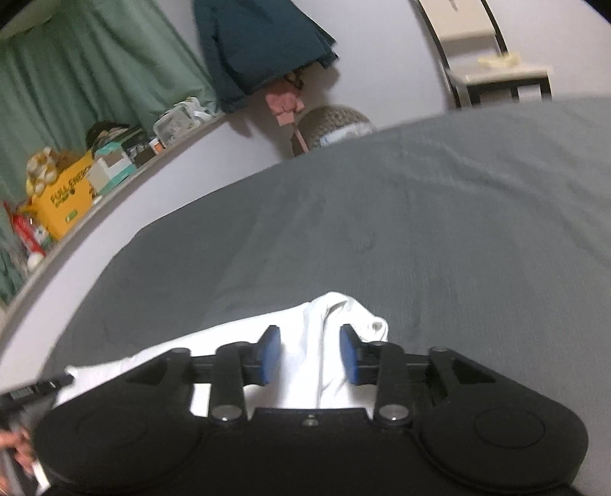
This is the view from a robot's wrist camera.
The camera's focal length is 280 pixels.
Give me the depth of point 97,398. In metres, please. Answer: 0.050 metres
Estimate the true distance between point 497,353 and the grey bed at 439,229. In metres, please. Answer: 0.106 metres
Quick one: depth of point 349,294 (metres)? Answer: 0.190 metres
